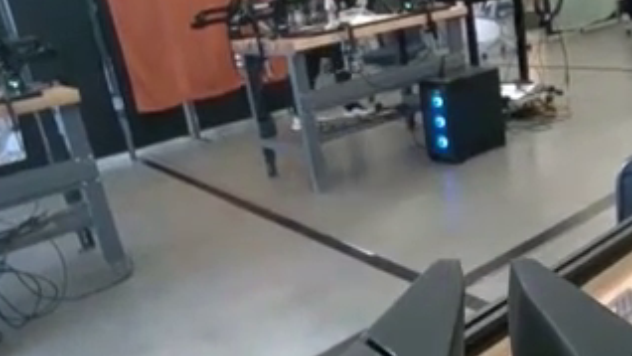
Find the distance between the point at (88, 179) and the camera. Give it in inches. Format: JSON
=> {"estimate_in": 122.4}
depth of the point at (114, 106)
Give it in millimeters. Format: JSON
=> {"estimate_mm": 4721}
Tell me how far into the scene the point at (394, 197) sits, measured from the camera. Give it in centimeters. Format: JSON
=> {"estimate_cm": 346.8}
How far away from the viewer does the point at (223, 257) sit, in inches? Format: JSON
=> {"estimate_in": 124.7}
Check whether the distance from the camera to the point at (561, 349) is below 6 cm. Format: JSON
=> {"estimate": false}
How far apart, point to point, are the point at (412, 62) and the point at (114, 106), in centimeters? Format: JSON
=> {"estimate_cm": 211.2}
